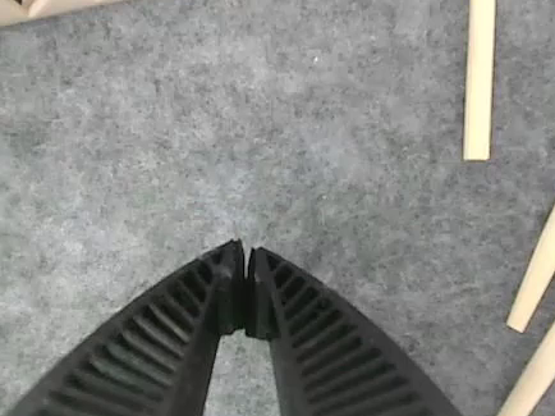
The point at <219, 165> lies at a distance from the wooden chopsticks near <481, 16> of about seven centimetres.
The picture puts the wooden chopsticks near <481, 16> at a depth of fourteen centimetres.
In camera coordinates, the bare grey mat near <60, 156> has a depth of fifteen centimetres.
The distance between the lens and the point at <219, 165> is fourteen centimetres.
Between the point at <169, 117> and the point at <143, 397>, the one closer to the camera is the point at <143, 397>.
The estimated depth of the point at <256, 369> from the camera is fourteen centimetres.
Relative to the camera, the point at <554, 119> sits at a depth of thirteen centimetres.
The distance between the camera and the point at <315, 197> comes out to fourteen centimetres.
